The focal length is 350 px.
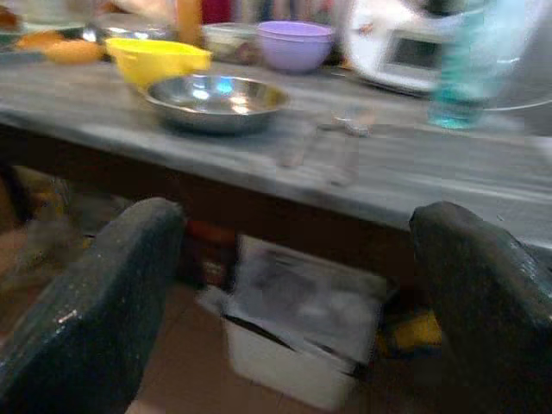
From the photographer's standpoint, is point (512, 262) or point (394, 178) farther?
point (394, 178)

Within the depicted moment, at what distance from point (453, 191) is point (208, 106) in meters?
0.278

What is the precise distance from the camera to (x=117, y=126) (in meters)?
0.359

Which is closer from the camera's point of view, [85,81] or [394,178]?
[394,178]

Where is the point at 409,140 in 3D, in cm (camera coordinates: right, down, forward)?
(14.7, -7.0, 39.2)

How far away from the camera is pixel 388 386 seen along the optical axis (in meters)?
0.903

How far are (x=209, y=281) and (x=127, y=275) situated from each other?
42.90 inches

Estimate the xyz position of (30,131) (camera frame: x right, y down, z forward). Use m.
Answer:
(-0.267, -0.077, 0.376)

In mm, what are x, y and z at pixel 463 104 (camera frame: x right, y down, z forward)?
(234, -123, 441)

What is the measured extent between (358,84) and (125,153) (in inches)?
17.35

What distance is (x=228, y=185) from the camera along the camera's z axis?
311mm

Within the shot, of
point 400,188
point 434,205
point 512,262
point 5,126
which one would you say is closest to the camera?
point 512,262

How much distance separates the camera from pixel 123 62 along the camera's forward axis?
0.427m

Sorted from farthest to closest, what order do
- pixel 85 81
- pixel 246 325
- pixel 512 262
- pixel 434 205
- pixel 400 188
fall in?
pixel 246 325 → pixel 85 81 → pixel 400 188 → pixel 434 205 → pixel 512 262

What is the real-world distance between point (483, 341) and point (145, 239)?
0.235 ft

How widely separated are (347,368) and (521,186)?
0.511 m

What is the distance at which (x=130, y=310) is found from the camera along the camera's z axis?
0.214 feet

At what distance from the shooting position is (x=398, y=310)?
0.910m

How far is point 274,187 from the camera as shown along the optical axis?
0.961ft

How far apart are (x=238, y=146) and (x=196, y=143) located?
0.040m

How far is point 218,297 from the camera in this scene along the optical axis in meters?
1.078

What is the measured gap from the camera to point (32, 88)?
45.0 cm

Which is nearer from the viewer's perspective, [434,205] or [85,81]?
[434,205]
